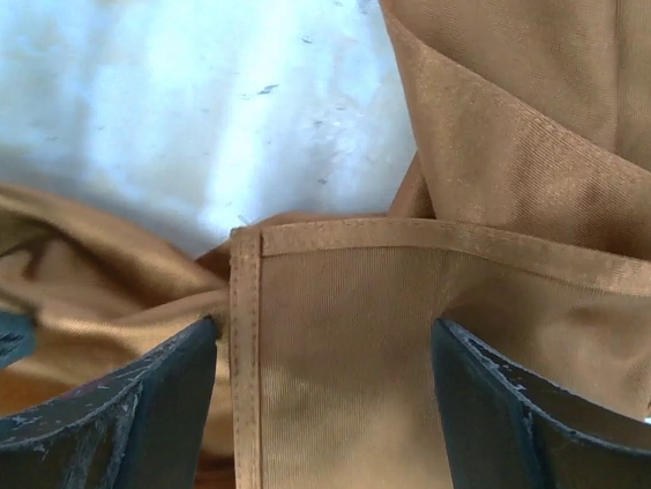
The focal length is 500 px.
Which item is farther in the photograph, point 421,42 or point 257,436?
point 257,436

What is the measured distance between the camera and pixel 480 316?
13.7 cm

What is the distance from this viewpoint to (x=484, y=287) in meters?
0.136

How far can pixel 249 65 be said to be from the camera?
15.9 cm

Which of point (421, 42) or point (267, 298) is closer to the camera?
point (421, 42)

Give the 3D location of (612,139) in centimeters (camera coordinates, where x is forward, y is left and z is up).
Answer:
(13.6, -7.9, 2.9)

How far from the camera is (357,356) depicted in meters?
0.150

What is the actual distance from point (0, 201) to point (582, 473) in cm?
18.4

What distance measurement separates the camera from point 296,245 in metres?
0.148

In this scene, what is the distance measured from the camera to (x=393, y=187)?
163mm

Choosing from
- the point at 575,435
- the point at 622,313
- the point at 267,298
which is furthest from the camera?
the point at 267,298

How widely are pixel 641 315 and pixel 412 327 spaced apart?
0.194 ft

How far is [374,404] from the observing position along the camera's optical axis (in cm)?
15.0

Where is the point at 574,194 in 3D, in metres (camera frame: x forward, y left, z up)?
(0.128, -0.065, 0.013)

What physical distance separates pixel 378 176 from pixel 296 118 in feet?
0.105

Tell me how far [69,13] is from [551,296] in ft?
0.552

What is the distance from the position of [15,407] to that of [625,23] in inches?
8.89

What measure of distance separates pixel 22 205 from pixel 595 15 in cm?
18.3

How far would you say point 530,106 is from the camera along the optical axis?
0.126 m

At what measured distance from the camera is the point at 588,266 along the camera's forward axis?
119mm

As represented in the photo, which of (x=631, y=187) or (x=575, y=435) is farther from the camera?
(x=631, y=187)

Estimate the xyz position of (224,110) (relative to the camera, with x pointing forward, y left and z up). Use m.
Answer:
(0.163, 0.033, 0.043)

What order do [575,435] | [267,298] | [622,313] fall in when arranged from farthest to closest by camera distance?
1. [267,298]
2. [622,313]
3. [575,435]
